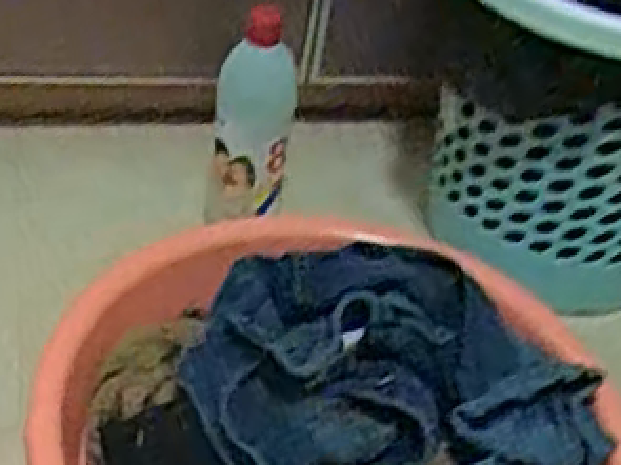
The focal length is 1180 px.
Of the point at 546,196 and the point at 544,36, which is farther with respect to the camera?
the point at 546,196

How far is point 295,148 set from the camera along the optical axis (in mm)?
1111

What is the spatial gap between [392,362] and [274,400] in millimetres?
72

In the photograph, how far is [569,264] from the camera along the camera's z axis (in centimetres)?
90.2

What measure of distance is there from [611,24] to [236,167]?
0.982 feet

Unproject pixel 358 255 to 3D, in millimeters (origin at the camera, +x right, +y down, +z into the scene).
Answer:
(29, 14, 721)

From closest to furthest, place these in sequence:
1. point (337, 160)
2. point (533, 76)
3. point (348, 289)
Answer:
1. point (348, 289)
2. point (533, 76)
3. point (337, 160)

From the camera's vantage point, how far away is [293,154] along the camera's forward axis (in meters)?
1.119

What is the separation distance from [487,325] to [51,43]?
44.0cm

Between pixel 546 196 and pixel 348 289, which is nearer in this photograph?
pixel 348 289

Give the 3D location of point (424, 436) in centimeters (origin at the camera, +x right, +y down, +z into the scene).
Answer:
(6.3, 11.5, 68.3)

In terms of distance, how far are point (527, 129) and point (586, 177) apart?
5.3 cm

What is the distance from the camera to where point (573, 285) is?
0.915m

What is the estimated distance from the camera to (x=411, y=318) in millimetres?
701

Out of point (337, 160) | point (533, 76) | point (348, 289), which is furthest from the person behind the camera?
point (337, 160)

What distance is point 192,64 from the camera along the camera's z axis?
1.006 metres

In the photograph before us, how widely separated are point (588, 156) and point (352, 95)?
0.991 ft

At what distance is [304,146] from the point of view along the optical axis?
1.114 metres

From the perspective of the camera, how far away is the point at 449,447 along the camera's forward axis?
2.238 feet

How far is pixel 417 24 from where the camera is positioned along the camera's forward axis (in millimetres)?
1035

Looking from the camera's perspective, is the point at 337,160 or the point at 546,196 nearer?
the point at 546,196

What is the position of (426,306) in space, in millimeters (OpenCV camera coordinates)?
(67, 43, 707)

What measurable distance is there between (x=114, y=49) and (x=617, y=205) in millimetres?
416
